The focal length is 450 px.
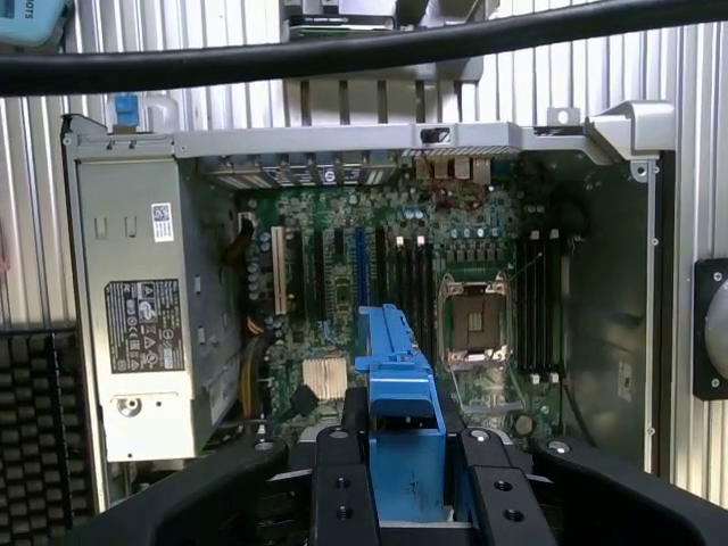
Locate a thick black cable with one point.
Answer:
(342,51)

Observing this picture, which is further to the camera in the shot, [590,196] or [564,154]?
[590,196]

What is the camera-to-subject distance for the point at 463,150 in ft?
1.086

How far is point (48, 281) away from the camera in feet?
1.536

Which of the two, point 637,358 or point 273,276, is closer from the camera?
point 637,358

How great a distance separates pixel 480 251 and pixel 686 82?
293 mm

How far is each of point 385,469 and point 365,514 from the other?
43mm

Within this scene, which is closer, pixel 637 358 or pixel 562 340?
pixel 637 358

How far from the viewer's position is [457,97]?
1.536 ft

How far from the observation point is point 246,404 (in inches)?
15.08

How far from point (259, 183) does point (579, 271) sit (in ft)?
1.045

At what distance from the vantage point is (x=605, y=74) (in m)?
0.472

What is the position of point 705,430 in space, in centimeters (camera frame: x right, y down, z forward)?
(39.9, 17.8, 51.6)

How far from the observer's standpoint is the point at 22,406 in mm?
442

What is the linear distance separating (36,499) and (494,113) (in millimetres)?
618

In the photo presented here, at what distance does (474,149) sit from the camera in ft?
1.059

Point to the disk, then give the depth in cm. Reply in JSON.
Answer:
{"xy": [406, 422], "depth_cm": 12.0}

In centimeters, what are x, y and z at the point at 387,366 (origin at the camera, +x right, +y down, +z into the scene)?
(0.7, 2.7, 13.8)

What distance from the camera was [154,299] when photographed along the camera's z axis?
0.305 m
